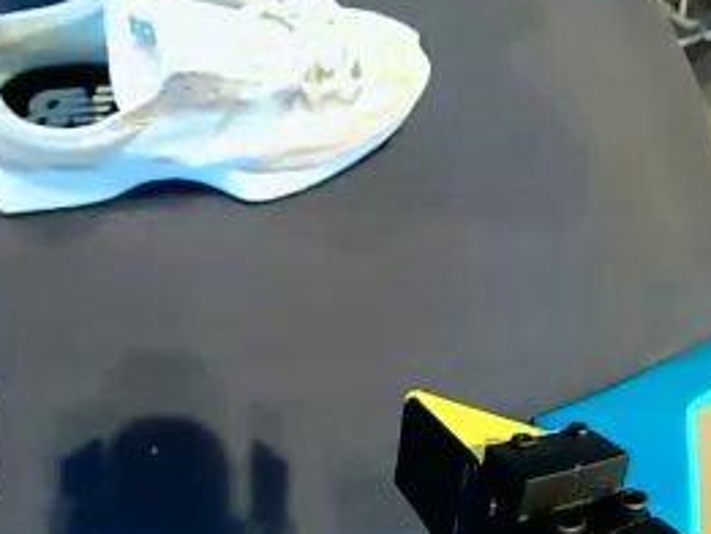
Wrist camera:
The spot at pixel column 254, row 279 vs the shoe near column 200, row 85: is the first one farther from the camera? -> Yes.
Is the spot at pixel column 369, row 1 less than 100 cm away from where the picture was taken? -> Yes.
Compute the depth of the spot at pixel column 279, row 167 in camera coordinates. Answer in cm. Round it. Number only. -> 32
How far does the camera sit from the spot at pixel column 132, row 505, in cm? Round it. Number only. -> 29
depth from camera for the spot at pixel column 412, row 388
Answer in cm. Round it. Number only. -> 36
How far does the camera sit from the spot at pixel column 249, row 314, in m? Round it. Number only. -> 0.33
